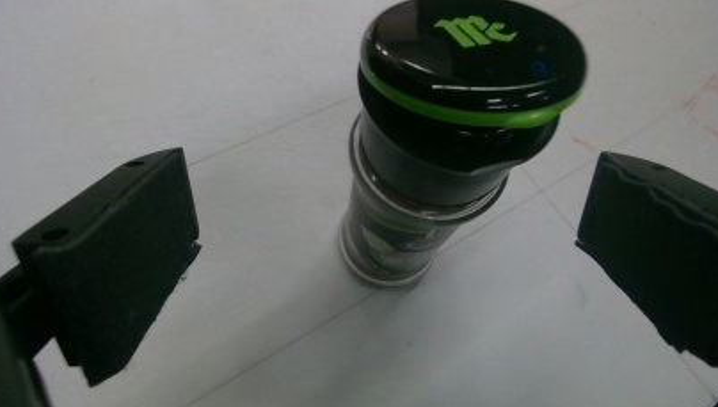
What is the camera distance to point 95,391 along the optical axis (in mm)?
139

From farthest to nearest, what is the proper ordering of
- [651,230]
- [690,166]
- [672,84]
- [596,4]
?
[596,4] → [672,84] → [690,166] → [651,230]

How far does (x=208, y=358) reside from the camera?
146mm

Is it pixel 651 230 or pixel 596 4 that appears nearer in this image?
pixel 651 230

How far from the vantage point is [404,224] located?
0.101 m

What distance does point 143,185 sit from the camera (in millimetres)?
69

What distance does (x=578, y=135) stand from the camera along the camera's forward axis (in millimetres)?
204

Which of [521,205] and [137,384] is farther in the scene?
[521,205]

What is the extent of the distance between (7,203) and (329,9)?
18.6 cm

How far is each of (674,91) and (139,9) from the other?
314mm

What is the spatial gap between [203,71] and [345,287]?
13.5cm

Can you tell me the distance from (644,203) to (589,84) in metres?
0.185

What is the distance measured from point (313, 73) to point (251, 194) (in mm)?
78

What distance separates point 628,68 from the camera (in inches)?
8.96

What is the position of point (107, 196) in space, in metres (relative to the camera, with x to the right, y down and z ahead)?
(-0.042, -0.001, 0.065)

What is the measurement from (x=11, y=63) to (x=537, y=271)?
0.274 m

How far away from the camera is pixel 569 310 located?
16.5cm

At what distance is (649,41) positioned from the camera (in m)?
0.239

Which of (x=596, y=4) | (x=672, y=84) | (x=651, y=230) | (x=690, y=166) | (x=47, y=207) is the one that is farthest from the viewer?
(x=596, y=4)

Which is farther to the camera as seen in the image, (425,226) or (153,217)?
(425,226)

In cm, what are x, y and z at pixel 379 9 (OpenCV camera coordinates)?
(1.2, -11.8, 23.2)

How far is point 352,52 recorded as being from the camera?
21.6 centimetres

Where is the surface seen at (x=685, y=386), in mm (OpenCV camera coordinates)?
(133, 75, 155)
